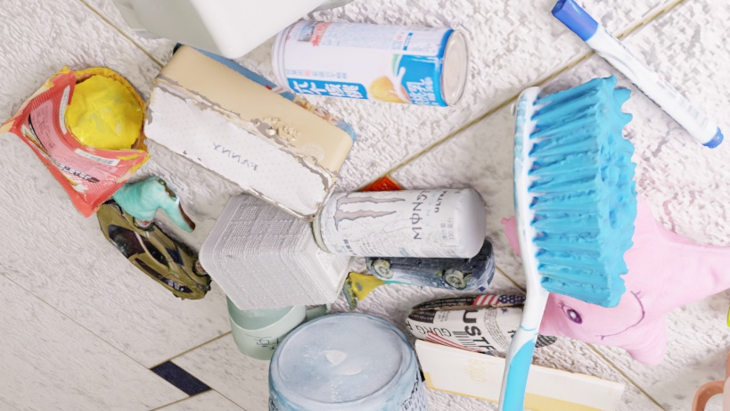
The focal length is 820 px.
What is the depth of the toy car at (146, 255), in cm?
93.5
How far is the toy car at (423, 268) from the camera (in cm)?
74.0
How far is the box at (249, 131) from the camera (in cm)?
68.8
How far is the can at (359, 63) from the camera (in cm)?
57.9
